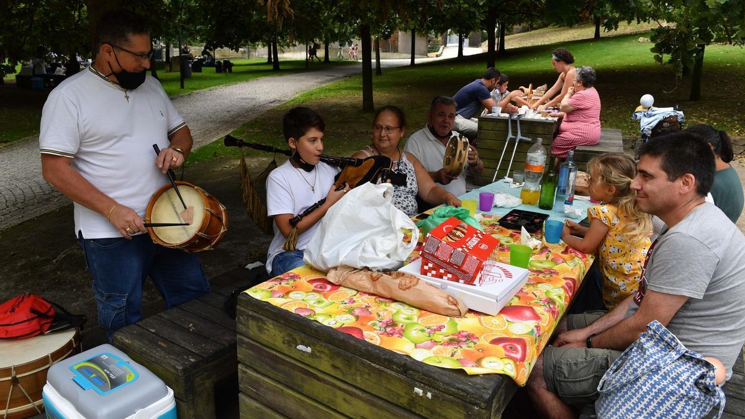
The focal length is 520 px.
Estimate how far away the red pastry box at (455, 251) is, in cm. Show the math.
Opposite edges: (422, 243), (495, 260)
Physical size ≈ 30.9 cm
Size in the image = √((495 - 422)² + (260 - 243)²) = 75 px
Depth = focal length × physical size / size in the image = 520 × 30.9 / 75 = 214.2 cm
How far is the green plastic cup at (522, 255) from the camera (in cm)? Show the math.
Opposite edges: (520, 244), (521, 267)
Physical size ≈ 11.2 cm
Size in the image = √((521 - 520)² + (267 - 244)²) = 23 px
Depth = focal length × physical size / size in the image = 520 × 11.2 / 23 = 253.2 cm
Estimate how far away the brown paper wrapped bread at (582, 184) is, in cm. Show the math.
Opposite edges: (581, 171), (582, 195)
Physical size ≈ 19.2 cm
Size in the image = √((582 - 581)² + (195 - 171)²) = 24 px
Depth = focal length × physical size / size in the image = 520 × 19.2 / 24 = 416.0 cm
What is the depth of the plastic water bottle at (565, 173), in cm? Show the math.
Opposite edges: (570, 149), (564, 203)
Physical size ≈ 39.7 cm
Size in the image = √((570 - 564)² + (203 - 149)²) = 54 px
Depth = focal length × physical size / size in the image = 520 × 39.7 / 54 = 382.3 cm
